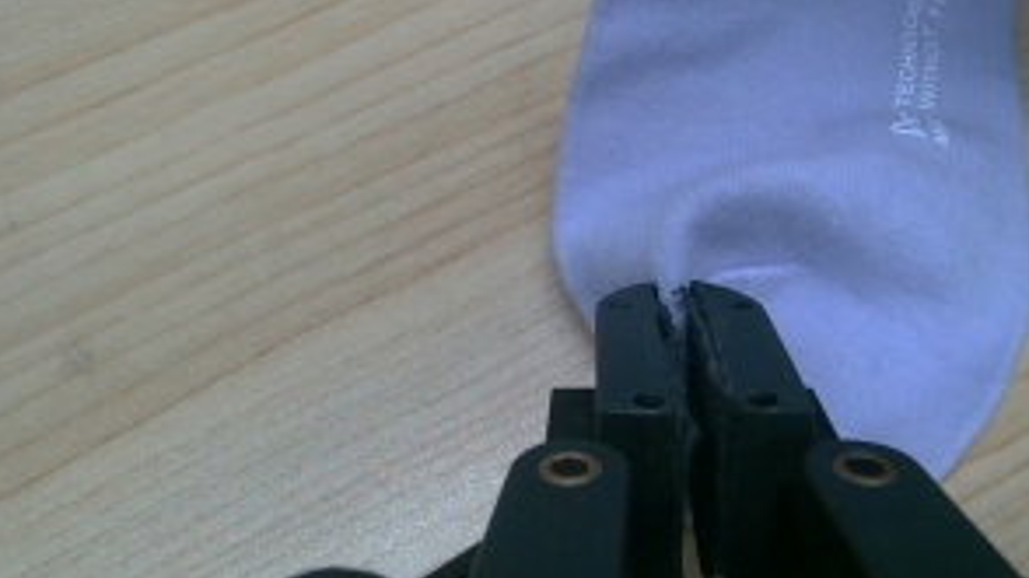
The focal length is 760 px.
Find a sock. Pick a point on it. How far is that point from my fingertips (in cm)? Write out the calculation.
Where the fingertips would meet: pixel (660, 355), depth: about 11.4 cm
Sock: pixel (792, 155), depth: about 11.3 cm
Forward = object depth - fingertip depth = 11.3 - 11.4 = -0.1 cm
Right of the fingertips: about 2.0 cm
Down from the fingertips: about -3.0 cm
Distance = sqrt(forward^2 + right^2 + down^2) = sqrt((-0.1)^2 + 2.0^2 + (-3.0)^2) = 3.6 cm
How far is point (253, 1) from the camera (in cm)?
15.2
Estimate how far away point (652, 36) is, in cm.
12.0
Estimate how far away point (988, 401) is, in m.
0.11
